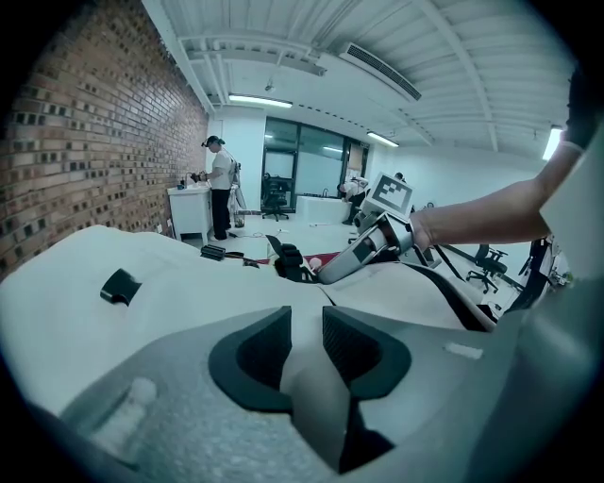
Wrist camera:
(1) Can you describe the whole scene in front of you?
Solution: I see a bright room with a brick wall on the left, white ceiling pipes and strip lights, and dark-framed glass at the back. A person in a white top and dark cap stands at a white table by the brick wall, and another person is bending over further back. Close to me are my dark gripper jaws over a white surface, and an arm reaches in from the right near a device with a black-and-white square marker.
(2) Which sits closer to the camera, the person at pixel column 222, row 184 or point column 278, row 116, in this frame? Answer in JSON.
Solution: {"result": "person at pixel column 222, row 184"}
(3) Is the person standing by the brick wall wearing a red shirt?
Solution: No, that person's shirt is white.
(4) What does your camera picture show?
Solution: It shows a wide-angle view past my dark gripper jaws into a white-ceilinged room with a brick wall, people at work and office chairs.
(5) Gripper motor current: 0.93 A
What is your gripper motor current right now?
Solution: My gripper motor current is 0.93 A.
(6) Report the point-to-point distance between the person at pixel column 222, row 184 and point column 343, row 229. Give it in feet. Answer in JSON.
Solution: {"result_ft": 8.5}
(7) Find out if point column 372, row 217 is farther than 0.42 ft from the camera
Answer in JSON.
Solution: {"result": true}
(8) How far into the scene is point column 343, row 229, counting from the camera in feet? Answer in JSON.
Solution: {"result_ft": 10.5}
